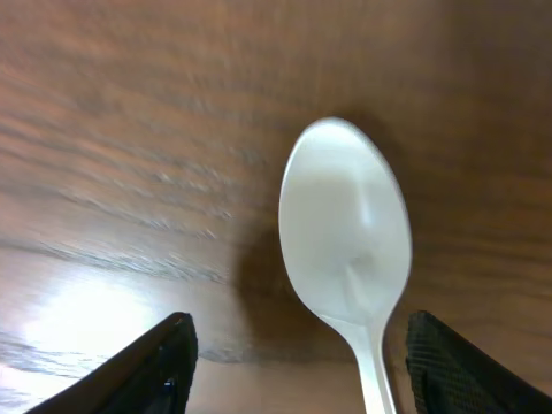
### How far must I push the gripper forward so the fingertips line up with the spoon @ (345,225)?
about 30 millimetres

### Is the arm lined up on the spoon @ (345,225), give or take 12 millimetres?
no

